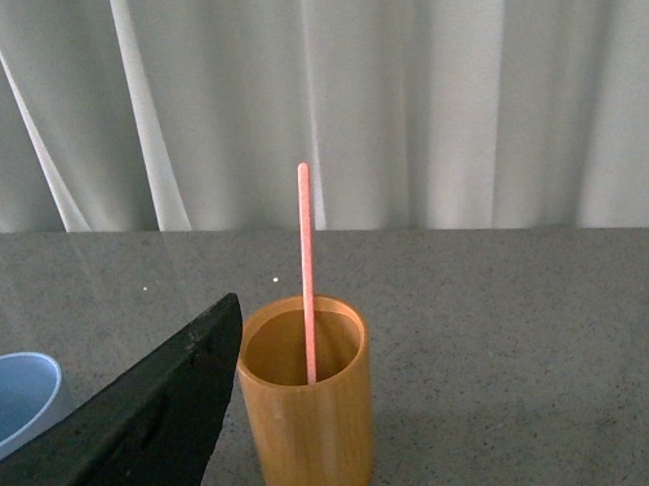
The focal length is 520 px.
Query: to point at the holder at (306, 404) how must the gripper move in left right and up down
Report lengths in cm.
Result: The offset is 6 centimeters left and 17 centimeters down.
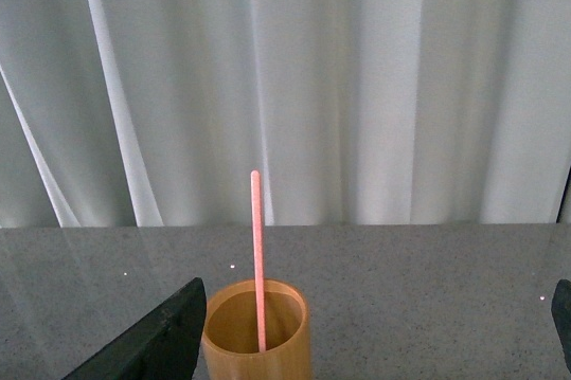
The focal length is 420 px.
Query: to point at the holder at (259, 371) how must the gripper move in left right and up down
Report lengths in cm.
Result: The offset is 6 centimeters left and 17 centimeters down.
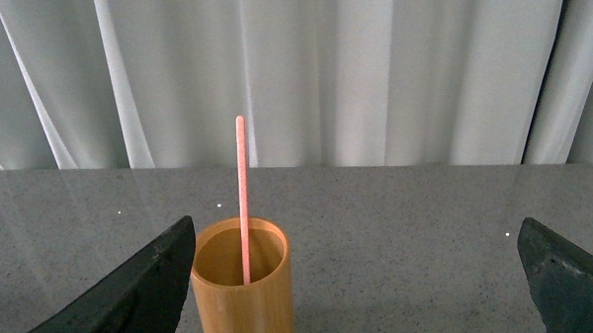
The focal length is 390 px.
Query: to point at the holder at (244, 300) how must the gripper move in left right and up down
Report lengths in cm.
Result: The offset is 6 centimeters left and 17 centimeters down.
